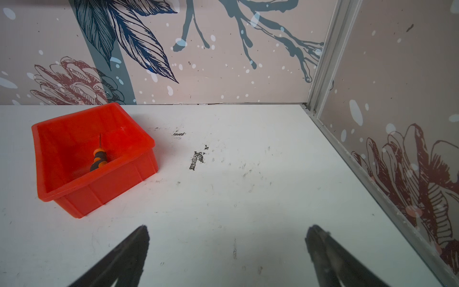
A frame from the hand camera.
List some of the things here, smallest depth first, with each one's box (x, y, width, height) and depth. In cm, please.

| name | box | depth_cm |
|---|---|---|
| orange and black screwdriver | [90, 133, 17, 38] | 26.4 |
| red plastic bin | [32, 103, 126, 115] | 31.0 |

